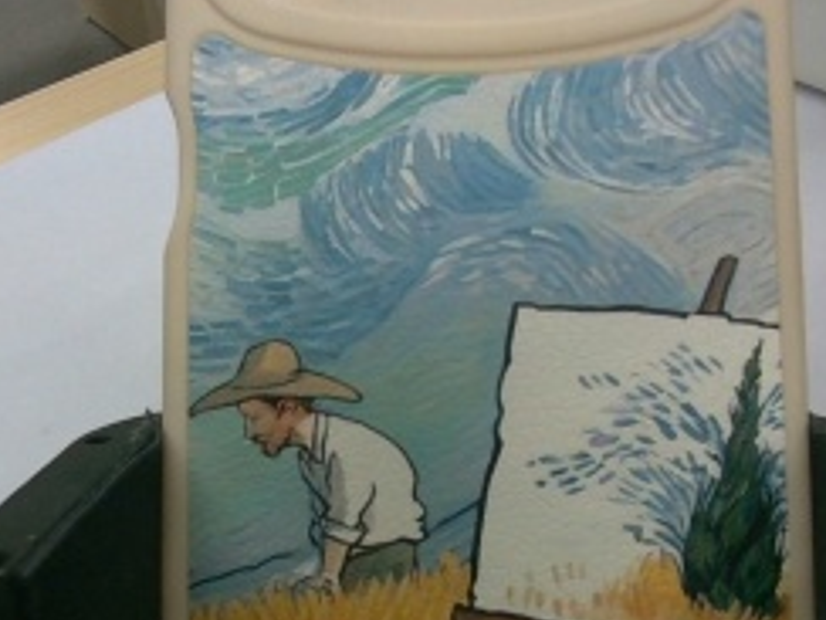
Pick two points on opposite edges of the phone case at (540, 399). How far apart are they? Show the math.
Physical size ~ 7.2 cm
Endpoints: (164, 399), (803, 399)
Apparent size = 803 - 164 = 639 px
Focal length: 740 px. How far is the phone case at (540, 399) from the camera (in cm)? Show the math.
Depth = focal length * physical size / apparent size = 740 * 7.2 / 639 = 8.3 cm
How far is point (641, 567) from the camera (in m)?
0.08
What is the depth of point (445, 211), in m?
0.08
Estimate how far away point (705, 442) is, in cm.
8.0
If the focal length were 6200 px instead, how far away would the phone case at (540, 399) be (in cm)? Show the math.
Depth = focal length * physical size / apparent size = 6200 * 7.2 / 639 = 69.9 cm
